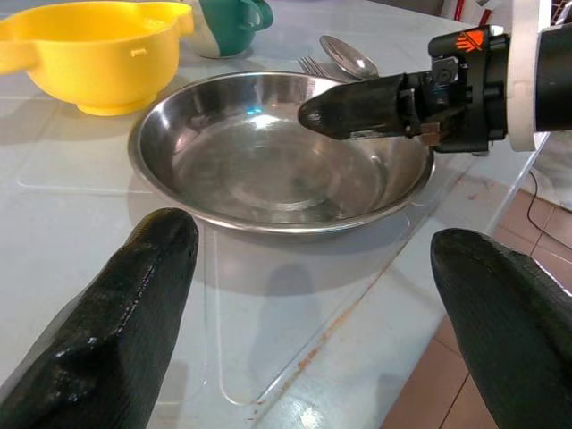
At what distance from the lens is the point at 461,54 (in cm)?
16.1

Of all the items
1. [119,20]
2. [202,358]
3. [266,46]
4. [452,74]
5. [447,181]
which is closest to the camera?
[202,358]

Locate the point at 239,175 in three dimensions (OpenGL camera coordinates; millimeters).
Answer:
(-30, 23, -216)

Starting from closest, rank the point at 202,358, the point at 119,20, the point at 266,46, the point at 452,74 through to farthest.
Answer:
1. the point at 202,358
2. the point at 452,74
3. the point at 119,20
4. the point at 266,46

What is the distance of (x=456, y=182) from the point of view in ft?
0.70

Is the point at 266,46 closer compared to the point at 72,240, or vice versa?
the point at 72,240

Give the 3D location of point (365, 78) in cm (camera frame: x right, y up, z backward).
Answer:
(7.0, 12.5, -33.6)

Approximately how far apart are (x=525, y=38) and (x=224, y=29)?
0.840 ft

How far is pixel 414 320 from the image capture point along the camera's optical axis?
15.1 cm

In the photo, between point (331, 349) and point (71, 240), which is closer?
point (331, 349)

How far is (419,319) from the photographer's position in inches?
5.94

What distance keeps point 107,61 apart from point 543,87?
22.7 cm

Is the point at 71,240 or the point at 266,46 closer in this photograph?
the point at 71,240

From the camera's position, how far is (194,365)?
132mm

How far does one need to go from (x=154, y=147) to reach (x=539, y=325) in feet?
0.62

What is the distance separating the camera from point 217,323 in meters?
0.14

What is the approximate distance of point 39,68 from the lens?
0.715 ft

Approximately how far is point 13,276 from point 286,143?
0.527ft

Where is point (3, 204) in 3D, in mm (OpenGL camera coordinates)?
(-150, 5, -189)

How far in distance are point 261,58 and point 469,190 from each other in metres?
0.24

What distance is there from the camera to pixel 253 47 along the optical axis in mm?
381

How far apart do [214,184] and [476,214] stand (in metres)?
0.14

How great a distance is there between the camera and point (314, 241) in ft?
0.59
